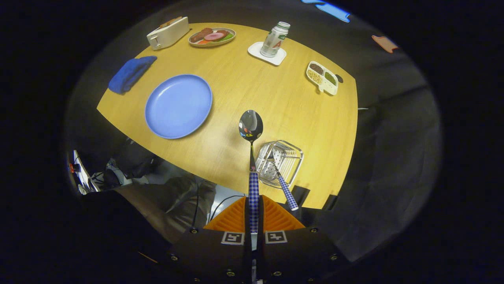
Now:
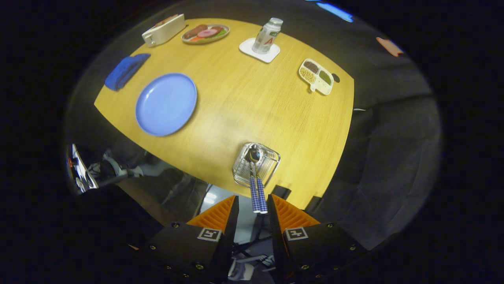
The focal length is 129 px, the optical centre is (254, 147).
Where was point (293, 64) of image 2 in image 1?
[299, 66]
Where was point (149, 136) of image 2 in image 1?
[159, 139]
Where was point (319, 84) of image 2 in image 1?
[326, 85]
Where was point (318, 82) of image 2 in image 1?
[325, 83]
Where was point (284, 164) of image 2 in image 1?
[301, 163]
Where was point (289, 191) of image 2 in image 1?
[307, 190]
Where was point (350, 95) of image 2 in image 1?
[354, 94]
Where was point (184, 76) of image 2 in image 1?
[197, 77]
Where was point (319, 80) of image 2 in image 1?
[325, 81]
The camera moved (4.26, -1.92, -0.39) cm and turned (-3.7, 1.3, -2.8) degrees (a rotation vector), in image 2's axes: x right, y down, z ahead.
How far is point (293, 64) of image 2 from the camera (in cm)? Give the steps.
Match in image 1: (299, 66)
Lens distortion: too large to triangulate
Estimated depth ≈ 37.4 cm
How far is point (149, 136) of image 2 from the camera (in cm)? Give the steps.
Match in image 1: (159, 139)
Lens distortion: too large to triangulate
Estimated depth ≈ 29.8 cm
